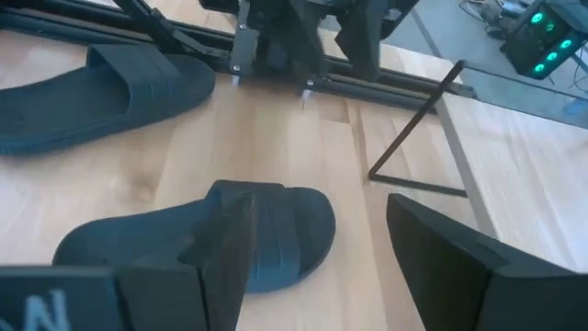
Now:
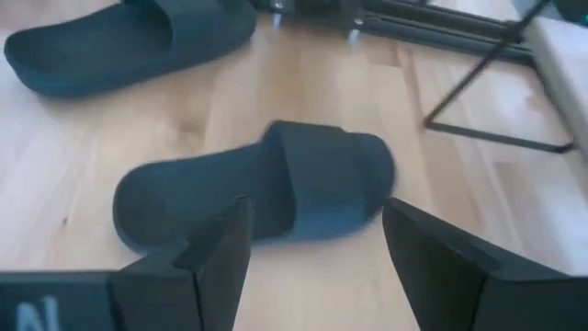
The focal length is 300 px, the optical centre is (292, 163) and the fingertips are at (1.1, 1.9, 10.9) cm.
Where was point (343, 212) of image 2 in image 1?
[278, 267]
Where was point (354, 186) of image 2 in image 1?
[290, 241]
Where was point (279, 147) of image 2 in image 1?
[219, 205]
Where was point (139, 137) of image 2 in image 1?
[91, 192]
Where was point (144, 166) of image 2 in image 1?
[92, 222]
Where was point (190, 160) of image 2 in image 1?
[139, 216]
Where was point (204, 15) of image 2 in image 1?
[161, 81]
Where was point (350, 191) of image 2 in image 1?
[286, 246]
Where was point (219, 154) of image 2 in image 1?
[167, 210]
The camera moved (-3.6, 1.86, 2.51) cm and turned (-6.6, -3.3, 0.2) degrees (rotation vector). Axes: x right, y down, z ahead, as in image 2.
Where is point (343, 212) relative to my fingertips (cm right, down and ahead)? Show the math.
Same point in image 1: (278, 267)
Lens distortion: small
Corrected for the turn = (278, 267) rotated by (6.6, 3.3, -0.2) degrees = (296, 230)
Disparity in x = 296 - 343 = -47 px
Pixels from centre = 296 - 292 = 4 px
Depth = (focal length * move right - pixels from centre * move ahead) / disparity = (300 * (-3.6) - 4 * 2.51) / (-47) = (-1080 - 10.04) / (-47) = -1090.04 / (-47) = 23.2 cm
Right of the camera = (x - centre x) * depth / focal length = (343 - 292) * 23.2 / 300 = 3.9 cm
Down from the camera = (y - centre y) * depth / focal length = (212 - 163) * 23.2 / 300 = 3.8 cm
From the fingertips = (right, down, depth) - fingertips = (3.9, 3.8, 23.2) - (1.1, 1.9, 10.9) = (2.8, 1.9, 12.3) cm
Between the fingers? no
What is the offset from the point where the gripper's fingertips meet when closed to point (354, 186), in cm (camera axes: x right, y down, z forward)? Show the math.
Same point in image 1: (290, 241)
Lens distortion: small
Corrected for the turn = (290, 241) rotated by (6.6, 3.3, -0.2) degrees = (307, 205)
Disparity in x = 307 - 354 = -47 px
Pixels from centre = 307 - 292 = 15 px
Depth = (focal length * move right - pixels from centre * move ahead) / disparity = (300 * (-3.6) - 15 * 2.51) / (-47) = (-1080 - 37.65) / (-47) = -1117.65 / (-47) = 23.8 cm
Right of the camera = (x - centre x) * depth / focal length = (354 - 292) * 23.8 / 300 = 4.9 cm
Down from the camera = (y - centre y) * depth / focal length = (186 - 163) * 23.8 / 300 = 1.8 cm
From the fingertips = (right, down, depth) - fingertips = (4.9, 1.8, 23.8) - (1.1, 1.9, 10.9) = (3.8, -0.1, 12.9) cm
Between the fingers? no
